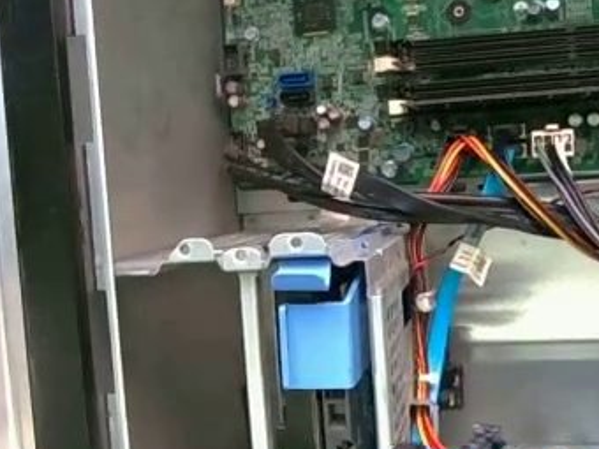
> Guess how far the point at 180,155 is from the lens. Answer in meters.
0.317
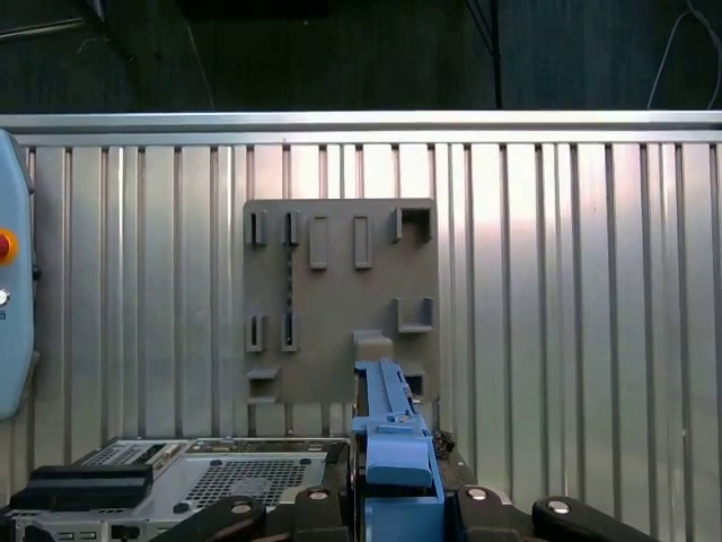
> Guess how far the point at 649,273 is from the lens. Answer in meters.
0.491
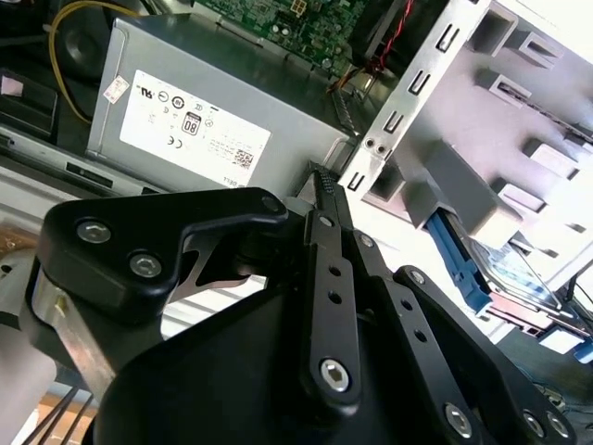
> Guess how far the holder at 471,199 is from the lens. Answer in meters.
0.269
